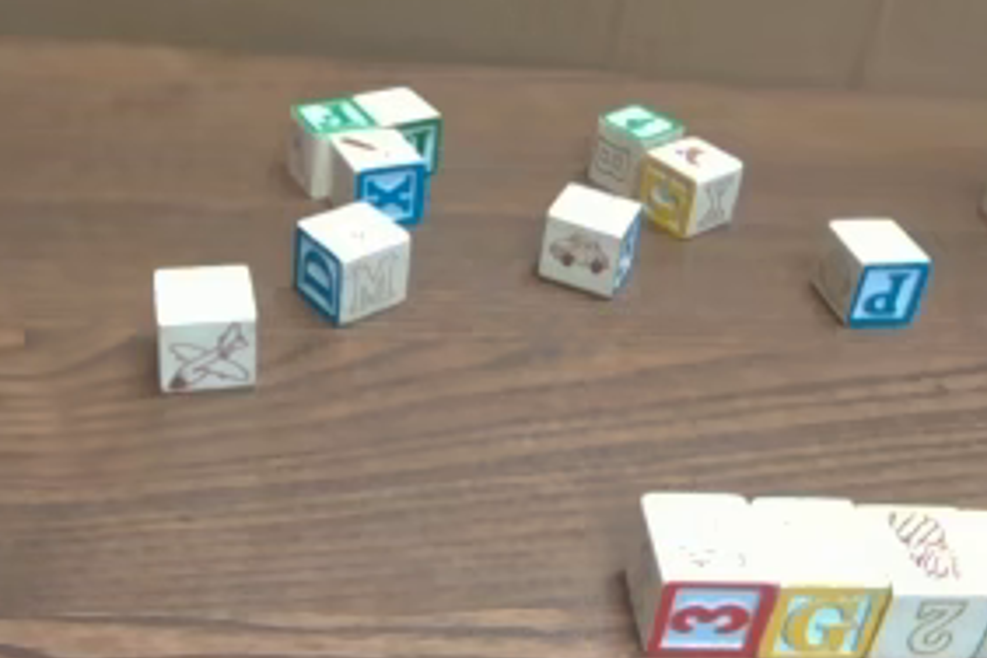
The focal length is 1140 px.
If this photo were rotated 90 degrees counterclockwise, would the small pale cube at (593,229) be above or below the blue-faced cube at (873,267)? Below.
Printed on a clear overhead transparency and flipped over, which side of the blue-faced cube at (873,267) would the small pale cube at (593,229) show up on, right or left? Right.
